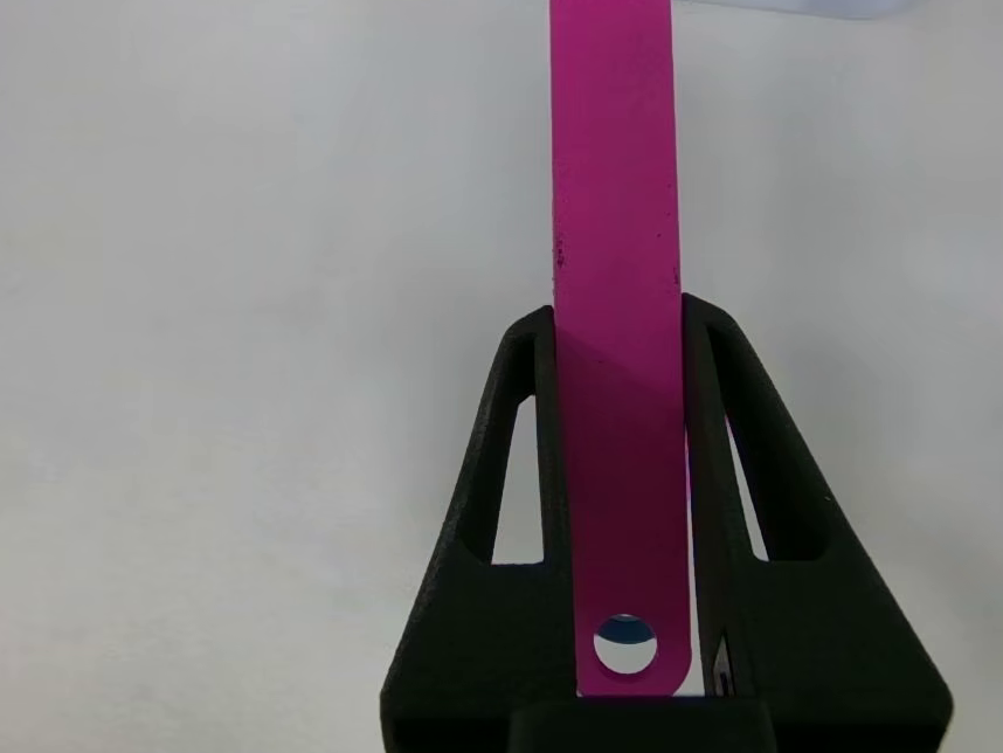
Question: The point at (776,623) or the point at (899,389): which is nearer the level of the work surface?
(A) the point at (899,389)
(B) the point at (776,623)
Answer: A

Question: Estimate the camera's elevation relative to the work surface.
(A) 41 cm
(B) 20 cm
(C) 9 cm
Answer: B

